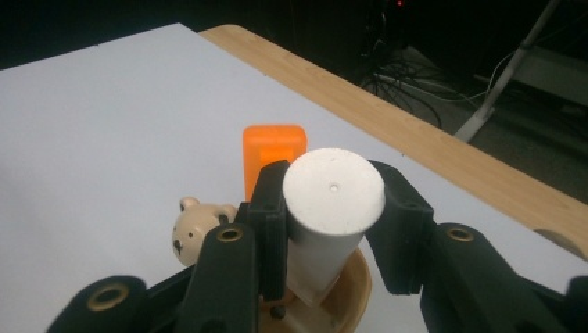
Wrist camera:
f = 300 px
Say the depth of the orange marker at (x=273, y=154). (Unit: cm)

11.7 centimeters

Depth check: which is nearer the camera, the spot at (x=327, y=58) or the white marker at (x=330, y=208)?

The white marker at (x=330, y=208)

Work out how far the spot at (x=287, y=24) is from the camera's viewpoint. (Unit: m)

1.323 meters

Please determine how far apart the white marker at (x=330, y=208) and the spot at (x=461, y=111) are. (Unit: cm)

175.4 centimeters

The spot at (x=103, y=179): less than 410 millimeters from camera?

Yes

